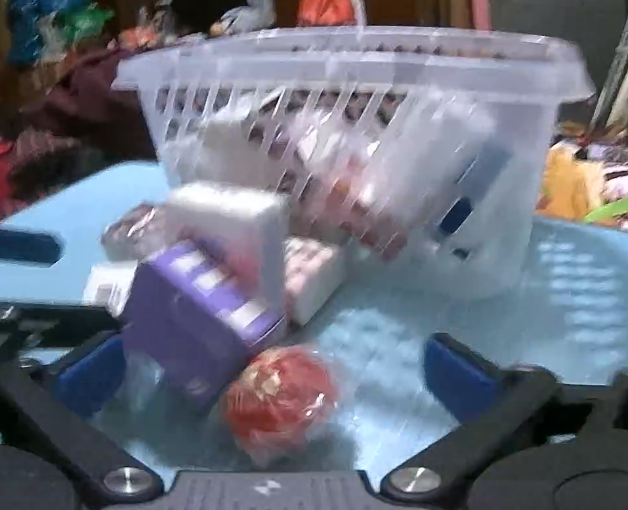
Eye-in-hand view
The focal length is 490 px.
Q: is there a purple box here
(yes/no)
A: yes
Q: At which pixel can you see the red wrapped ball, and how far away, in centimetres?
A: (x=281, y=400), 15.6 cm
